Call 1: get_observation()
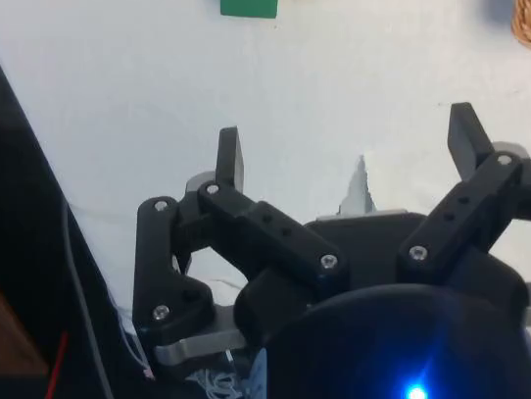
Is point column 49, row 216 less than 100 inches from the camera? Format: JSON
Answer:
{"result": true}
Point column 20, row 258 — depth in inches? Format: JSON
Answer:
{"result_in": 57.9}
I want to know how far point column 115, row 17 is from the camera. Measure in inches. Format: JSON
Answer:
{"result_in": 22.8}
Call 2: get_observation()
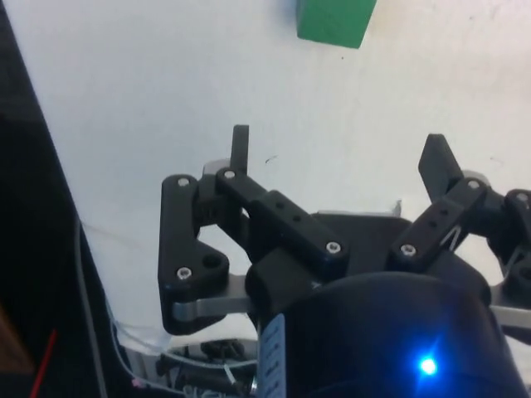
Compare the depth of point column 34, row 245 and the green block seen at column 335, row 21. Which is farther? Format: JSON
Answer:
{"result": "point column 34, row 245"}
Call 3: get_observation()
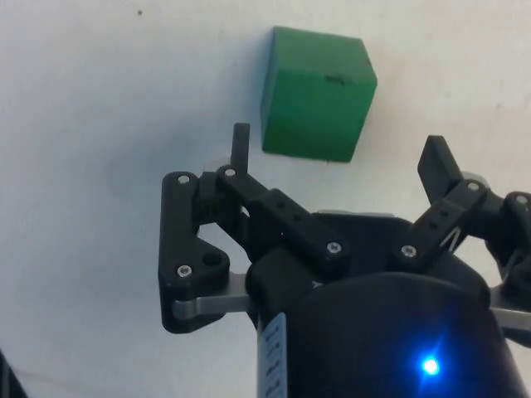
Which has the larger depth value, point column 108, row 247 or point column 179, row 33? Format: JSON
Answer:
{"result": "point column 108, row 247"}
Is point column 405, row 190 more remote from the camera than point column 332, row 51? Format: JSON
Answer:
{"result": true}
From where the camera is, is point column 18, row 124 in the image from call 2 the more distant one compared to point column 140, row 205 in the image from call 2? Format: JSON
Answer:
{"result": true}
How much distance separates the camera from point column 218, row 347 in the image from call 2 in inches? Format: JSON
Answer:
{"result_in": 33.3}
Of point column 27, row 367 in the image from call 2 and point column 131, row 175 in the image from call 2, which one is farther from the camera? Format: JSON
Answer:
{"result": "point column 27, row 367 in the image from call 2"}
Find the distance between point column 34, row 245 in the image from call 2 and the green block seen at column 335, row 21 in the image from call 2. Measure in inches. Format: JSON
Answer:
{"result_in": 44.3}
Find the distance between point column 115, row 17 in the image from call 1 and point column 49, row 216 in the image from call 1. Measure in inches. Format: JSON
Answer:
{"result_in": 41.3}
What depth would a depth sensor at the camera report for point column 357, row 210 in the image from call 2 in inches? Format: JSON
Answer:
{"result_in": 23.1}
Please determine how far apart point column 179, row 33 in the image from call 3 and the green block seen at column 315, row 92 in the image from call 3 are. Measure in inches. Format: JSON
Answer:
{"result_in": 3.5}
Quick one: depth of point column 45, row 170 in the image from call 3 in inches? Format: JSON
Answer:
{"result_in": 13.4}
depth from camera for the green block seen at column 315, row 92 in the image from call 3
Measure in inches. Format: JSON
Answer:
{"result_in": 9.8}
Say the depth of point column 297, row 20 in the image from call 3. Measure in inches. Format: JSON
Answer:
{"result_in": 10.9}
